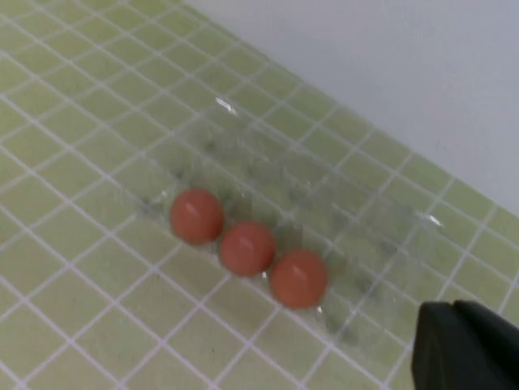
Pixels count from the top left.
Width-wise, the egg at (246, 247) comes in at 43 mm.
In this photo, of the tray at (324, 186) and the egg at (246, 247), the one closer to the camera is the egg.
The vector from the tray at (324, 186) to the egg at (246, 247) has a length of 146 mm.
